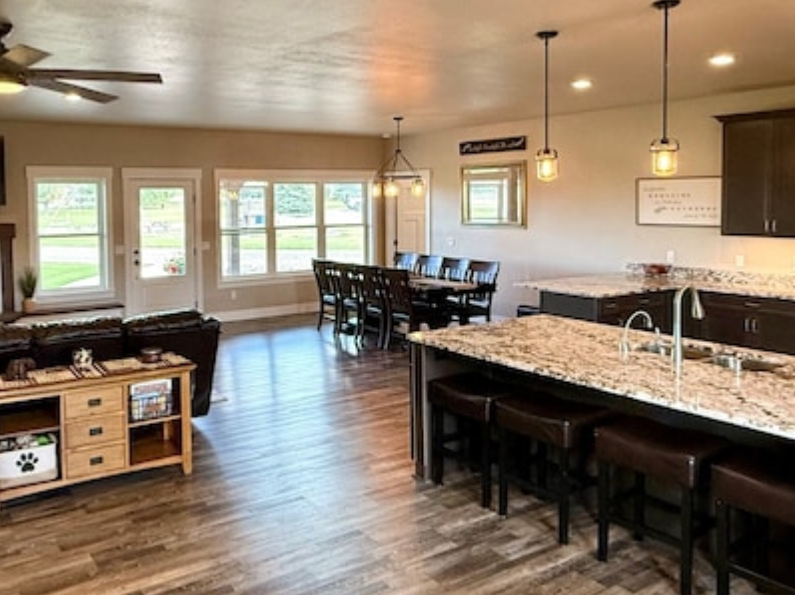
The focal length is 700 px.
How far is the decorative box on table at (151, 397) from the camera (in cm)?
429.7
